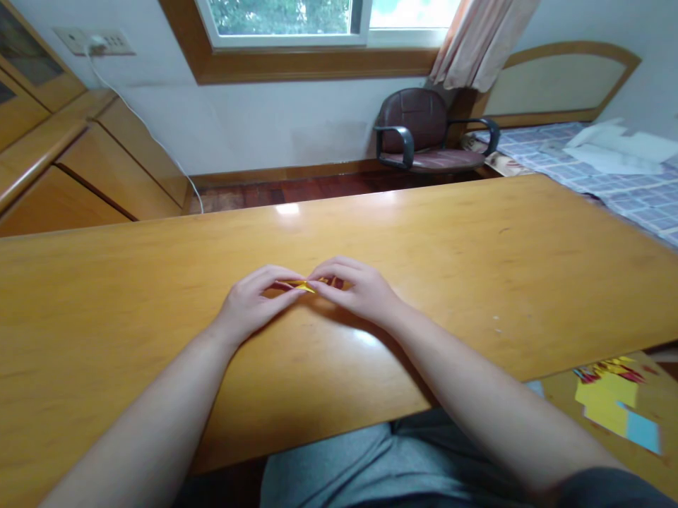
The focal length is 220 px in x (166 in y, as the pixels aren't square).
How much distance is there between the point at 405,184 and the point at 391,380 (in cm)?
197.3

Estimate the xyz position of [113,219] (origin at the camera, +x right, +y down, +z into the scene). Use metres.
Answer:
(-0.831, -0.169, 0.778)

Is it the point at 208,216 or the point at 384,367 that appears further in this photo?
the point at 208,216

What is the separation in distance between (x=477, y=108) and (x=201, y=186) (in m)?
1.934

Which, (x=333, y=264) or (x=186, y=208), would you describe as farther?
(x=186, y=208)

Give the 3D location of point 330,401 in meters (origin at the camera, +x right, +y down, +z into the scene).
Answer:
(-0.010, 0.232, 0.261)

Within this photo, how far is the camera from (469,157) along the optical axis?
1.344 metres

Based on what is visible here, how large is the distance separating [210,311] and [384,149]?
151.8 cm

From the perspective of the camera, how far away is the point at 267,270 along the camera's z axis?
0.892 ft

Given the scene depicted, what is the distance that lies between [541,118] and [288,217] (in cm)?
221.2

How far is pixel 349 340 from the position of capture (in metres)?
0.307

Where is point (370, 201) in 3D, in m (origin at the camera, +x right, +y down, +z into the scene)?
(0.072, -0.163, 0.517)

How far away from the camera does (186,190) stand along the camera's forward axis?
142.8cm

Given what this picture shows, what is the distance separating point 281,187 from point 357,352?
1687 millimetres

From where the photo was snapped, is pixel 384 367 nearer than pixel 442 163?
Yes

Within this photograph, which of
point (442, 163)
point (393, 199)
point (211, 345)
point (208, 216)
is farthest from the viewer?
point (442, 163)

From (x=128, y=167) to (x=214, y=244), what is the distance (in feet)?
3.308

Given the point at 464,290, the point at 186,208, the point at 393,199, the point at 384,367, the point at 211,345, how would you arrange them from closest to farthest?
1. the point at 211,345
2. the point at 384,367
3. the point at 464,290
4. the point at 393,199
5. the point at 186,208

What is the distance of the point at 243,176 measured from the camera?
161.8 centimetres

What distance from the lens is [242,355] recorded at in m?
0.293

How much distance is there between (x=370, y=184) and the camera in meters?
1.767

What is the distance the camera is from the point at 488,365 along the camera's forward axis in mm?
242

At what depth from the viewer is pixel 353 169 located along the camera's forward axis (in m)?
1.705
